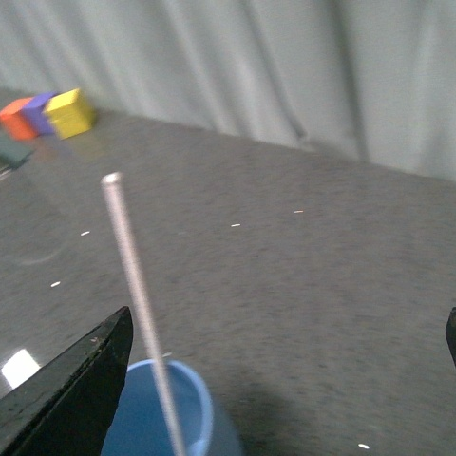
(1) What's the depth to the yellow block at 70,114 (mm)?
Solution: Maybe 720 mm.
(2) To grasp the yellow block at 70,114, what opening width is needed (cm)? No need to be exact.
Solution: Best guess: 8 cm.
